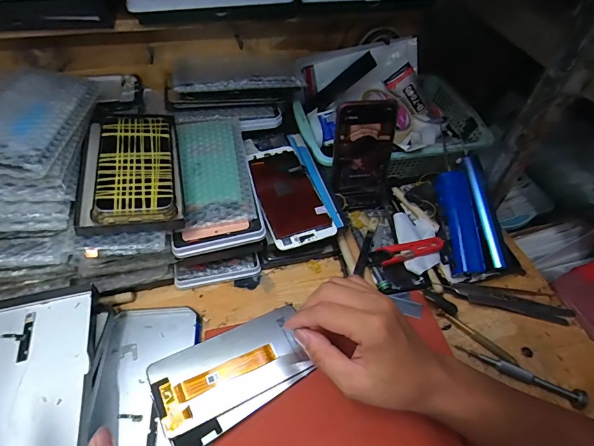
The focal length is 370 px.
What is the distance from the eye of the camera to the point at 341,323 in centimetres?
29.6

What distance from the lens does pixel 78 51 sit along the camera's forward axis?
504mm

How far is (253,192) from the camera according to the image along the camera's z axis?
0.420 m

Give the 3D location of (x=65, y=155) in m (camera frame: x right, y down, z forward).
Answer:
(-0.218, -0.063, 0.347)

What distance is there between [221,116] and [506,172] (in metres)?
0.360

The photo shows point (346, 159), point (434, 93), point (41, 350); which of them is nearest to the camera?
point (41, 350)

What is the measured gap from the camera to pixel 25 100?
357 mm

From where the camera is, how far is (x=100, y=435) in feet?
0.852

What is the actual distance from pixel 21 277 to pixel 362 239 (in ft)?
1.216

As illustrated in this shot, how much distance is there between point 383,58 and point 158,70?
0.321 m

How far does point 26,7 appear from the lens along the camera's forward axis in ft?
1.148

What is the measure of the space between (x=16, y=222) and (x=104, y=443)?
0.668ft

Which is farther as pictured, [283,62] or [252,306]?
[283,62]

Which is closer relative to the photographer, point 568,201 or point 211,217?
point 211,217

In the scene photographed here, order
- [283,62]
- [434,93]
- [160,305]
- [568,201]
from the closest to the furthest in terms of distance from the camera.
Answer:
[160,305] < [283,62] < [434,93] < [568,201]

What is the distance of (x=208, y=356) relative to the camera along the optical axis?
0.366 m

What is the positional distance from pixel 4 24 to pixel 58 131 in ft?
0.424

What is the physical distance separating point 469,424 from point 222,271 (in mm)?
281

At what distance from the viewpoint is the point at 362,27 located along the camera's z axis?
49.9 centimetres

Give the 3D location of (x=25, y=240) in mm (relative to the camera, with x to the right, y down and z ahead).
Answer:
(-252, 16, 341)

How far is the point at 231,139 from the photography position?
46.2 cm

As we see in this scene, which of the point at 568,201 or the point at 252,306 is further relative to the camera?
the point at 568,201

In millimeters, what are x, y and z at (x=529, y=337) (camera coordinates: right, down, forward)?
(255, 126, 403)
